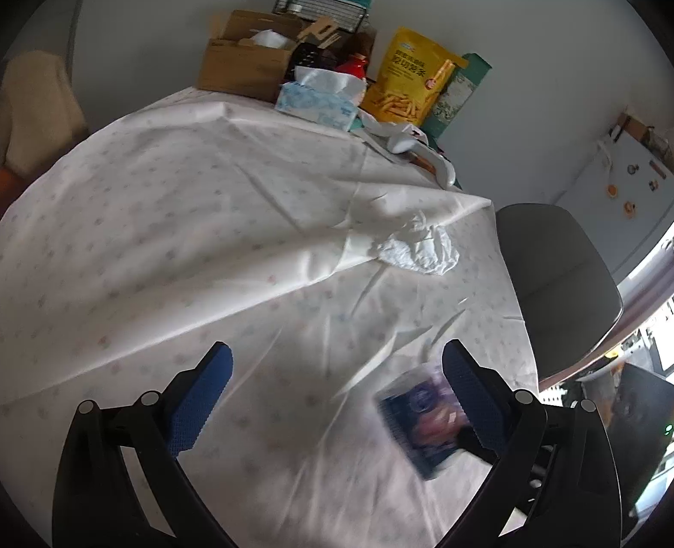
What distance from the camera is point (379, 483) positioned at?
5.38 inches

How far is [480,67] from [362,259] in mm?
834

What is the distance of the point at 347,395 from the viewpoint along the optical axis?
17.0 cm

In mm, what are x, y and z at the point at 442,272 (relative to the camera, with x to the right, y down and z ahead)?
(119, -2, 283)

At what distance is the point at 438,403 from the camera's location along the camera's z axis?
0.480 feet

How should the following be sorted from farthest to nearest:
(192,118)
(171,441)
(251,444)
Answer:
1. (192,118)
2. (251,444)
3. (171,441)

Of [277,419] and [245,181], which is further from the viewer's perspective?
[245,181]

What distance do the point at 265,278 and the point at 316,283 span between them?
0.048 m

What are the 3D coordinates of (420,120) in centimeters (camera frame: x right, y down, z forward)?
(24.4, -44.7, 64.9)

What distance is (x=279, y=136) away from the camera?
338 millimetres

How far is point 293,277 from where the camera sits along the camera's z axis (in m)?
0.196

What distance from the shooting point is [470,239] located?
0.391m

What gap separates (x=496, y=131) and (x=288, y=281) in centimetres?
102.5

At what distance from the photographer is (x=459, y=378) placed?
0.301ft

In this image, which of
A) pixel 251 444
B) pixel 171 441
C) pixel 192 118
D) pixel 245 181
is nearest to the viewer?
pixel 171 441

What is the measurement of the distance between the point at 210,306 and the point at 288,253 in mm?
72

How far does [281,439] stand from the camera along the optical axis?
136 millimetres

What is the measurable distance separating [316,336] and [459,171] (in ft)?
3.296

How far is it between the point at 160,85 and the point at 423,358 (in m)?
1.224

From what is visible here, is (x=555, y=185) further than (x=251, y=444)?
Yes

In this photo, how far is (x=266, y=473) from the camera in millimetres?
119

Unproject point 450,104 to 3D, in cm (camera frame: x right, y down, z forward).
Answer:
(37.4, -55.5, 67.8)

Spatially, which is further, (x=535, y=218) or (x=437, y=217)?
(x=535, y=218)
